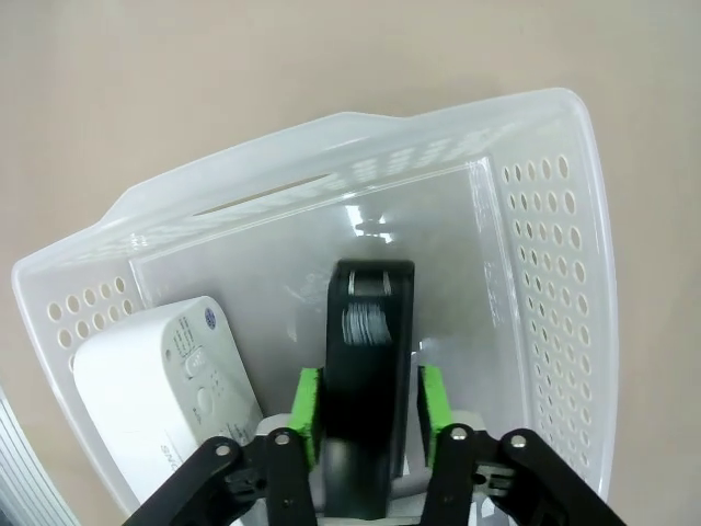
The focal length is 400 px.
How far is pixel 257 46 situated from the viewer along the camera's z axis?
0.543 ft

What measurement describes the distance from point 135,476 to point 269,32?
0.681 feet

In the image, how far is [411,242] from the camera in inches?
6.78

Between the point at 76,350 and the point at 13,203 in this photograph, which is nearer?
the point at 76,350

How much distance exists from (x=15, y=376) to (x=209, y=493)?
0.281 metres

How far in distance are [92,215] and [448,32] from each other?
20.9cm

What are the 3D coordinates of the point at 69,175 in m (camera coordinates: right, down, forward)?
(-0.164, -0.060, 0.195)

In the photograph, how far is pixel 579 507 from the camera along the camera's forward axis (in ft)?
0.217

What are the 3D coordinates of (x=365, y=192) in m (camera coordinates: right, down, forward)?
(0.009, -0.036, 0.172)

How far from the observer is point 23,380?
0.238 metres

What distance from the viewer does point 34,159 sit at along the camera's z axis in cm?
19.8

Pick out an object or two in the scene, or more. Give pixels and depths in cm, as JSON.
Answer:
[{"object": "black stapler", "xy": [371, 330], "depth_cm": 12.7}, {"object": "white box", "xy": [154, 407], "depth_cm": 13.0}, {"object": "basket floor", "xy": [460, 252], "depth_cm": 16.9}]

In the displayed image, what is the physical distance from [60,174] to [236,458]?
20.9 centimetres

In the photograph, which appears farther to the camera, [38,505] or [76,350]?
[38,505]

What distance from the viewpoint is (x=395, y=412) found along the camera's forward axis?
12.9 cm

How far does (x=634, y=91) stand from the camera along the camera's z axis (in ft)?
0.458

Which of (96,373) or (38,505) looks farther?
(38,505)

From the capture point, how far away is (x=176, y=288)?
0.196 meters
